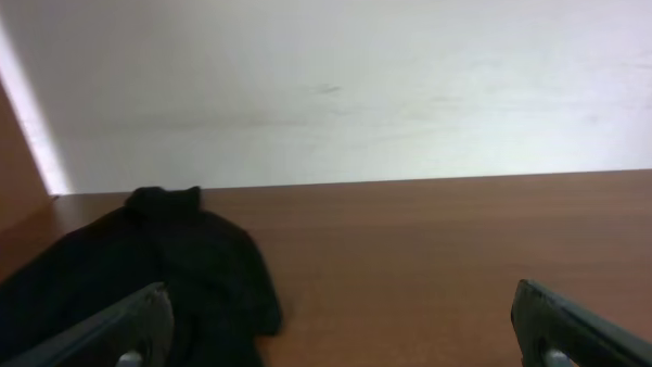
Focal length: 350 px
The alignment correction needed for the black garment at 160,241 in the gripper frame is 0.235 m to the left and 0.199 m down.
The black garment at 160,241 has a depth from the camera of 0.445 m.
